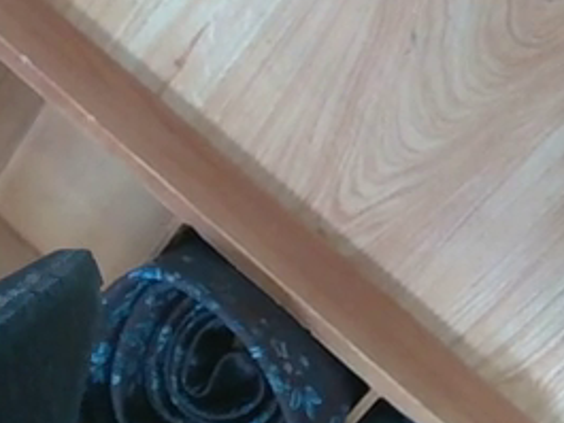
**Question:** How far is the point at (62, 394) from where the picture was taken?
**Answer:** The depth is 140 millimeters.

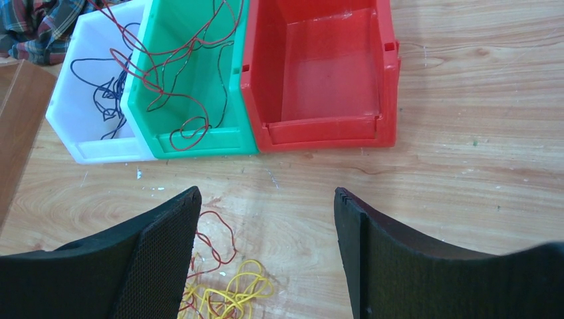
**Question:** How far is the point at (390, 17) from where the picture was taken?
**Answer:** The depth is 212 millimeters.

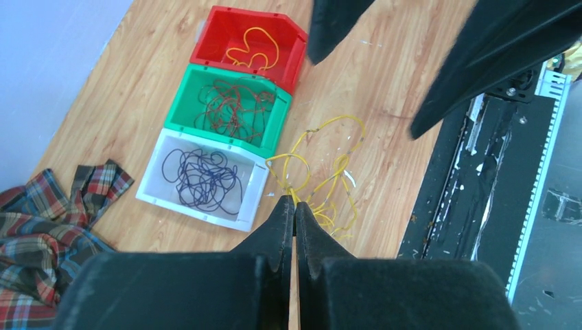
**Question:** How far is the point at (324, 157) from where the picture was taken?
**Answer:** The depth is 513 millimeters.

